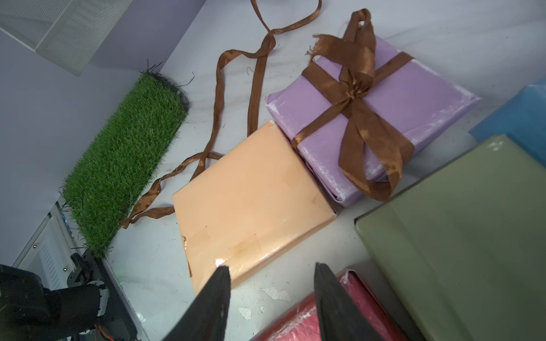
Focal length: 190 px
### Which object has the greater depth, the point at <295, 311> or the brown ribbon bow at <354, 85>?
The brown ribbon bow at <354, 85>.

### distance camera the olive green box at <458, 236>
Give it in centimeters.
Around 14.0 cm.

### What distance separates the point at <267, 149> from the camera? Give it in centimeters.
Around 22.1 cm.

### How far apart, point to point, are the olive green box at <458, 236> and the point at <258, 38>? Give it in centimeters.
Around 40.9 cm.

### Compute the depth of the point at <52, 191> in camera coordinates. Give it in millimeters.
Around 462 mm.

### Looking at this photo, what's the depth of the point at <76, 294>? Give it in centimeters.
Around 28.5 cm.

